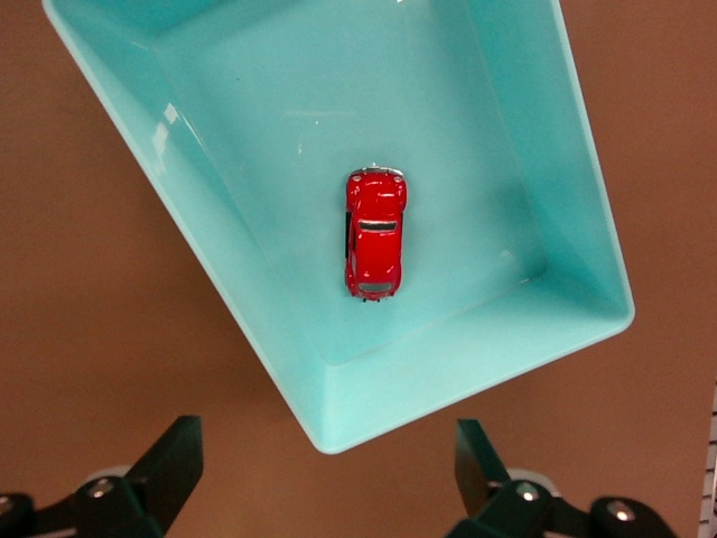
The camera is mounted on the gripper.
- how big is the toy lengthwise
Answer in a sentence.
- Lengthwise, the toy comes in at around 10.2 centimeters.
- What width must the gripper clear to close on the toy? Answer in a sentence.
- The toy has a width of 4.1 centimeters.
- Say the depth of the toy. Answer in a sentence.
- Looking through the camera, the toy is about 31.7 centimeters away.
